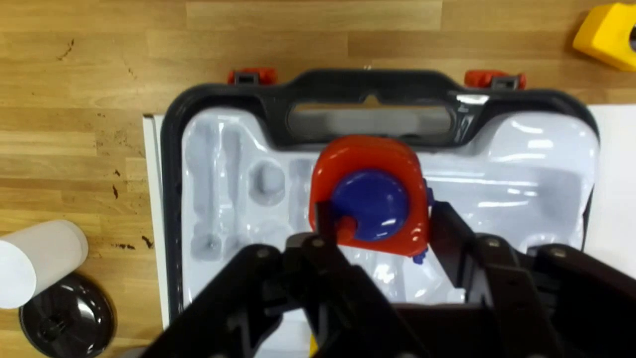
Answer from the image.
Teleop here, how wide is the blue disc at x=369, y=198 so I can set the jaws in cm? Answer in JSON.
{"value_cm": 3.3}
